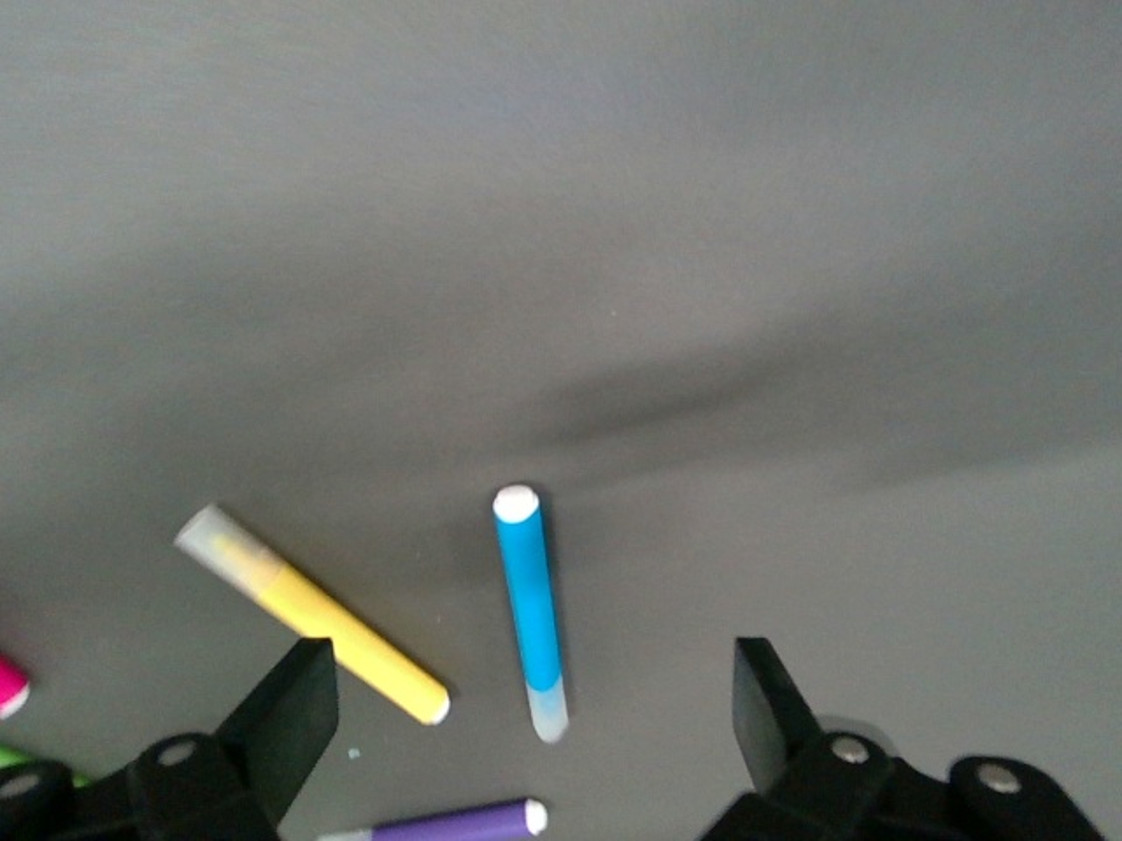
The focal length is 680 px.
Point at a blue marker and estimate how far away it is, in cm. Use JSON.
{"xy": [528, 605], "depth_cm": 24.4}
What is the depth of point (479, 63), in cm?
15.9
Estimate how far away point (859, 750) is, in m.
0.104
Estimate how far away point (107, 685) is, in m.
0.297
